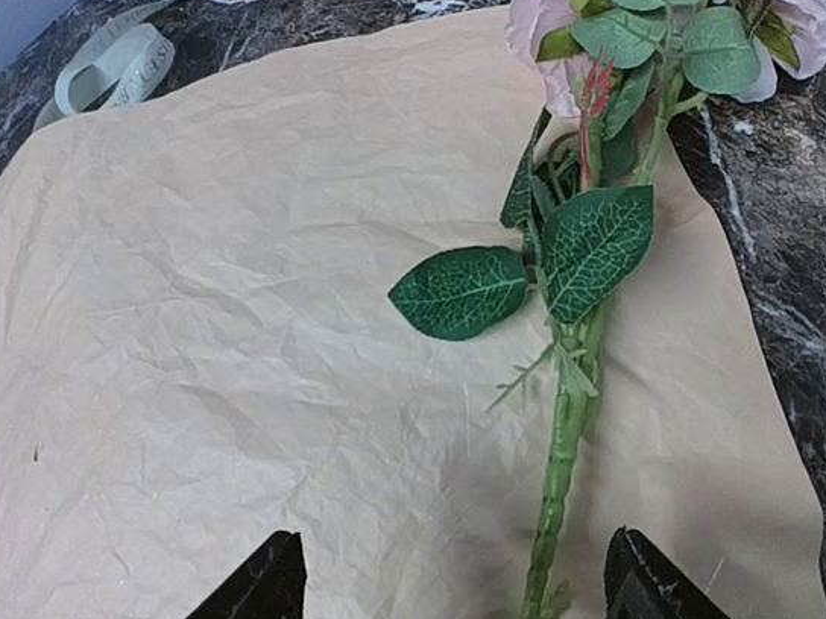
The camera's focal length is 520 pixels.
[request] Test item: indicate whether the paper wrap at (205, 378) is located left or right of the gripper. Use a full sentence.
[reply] The side of the gripper that the paper wrap at (205, 378) is on is the left.
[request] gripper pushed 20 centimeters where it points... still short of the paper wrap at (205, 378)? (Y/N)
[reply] N
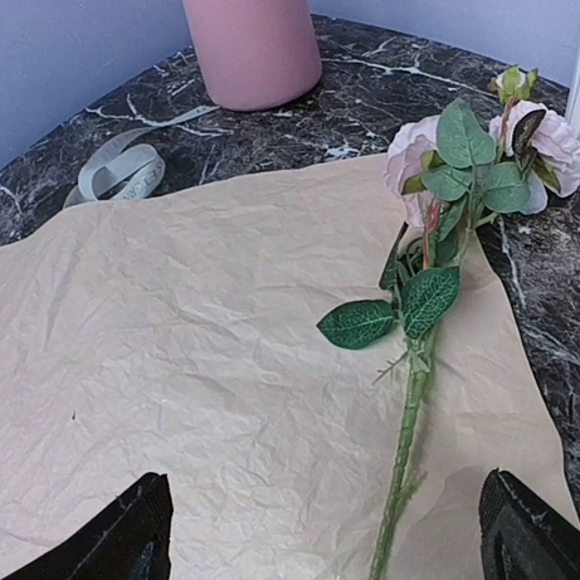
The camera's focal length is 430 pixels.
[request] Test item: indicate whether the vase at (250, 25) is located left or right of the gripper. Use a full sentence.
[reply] The side of the gripper that the vase at (250, 25) is on is the left.
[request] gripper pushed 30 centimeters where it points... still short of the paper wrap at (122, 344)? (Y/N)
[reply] N
